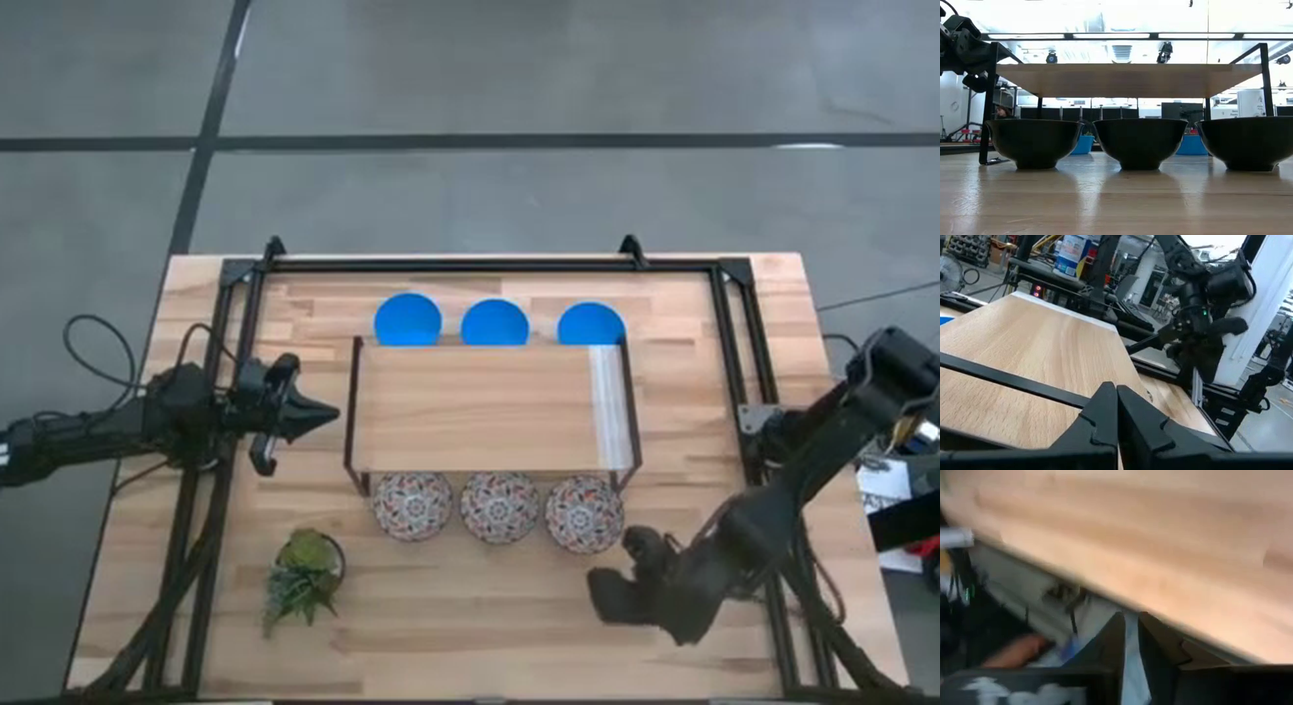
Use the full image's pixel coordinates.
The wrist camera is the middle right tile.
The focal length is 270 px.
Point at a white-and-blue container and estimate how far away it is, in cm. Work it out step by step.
Location: (1074, 245)
Endpoints: (1061, 246), (1086, 254)
Size in pixels = √((1086 − 1061)² + (254 − 246)²) = 26 px
True size ≈ 10.6 cm
Distance from the camera = focal length × true size / size in pixels = 270 × 10.6 / 26 = 110.1 cm
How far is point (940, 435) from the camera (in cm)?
13.1
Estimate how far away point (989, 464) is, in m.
0.035
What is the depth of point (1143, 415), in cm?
7.7
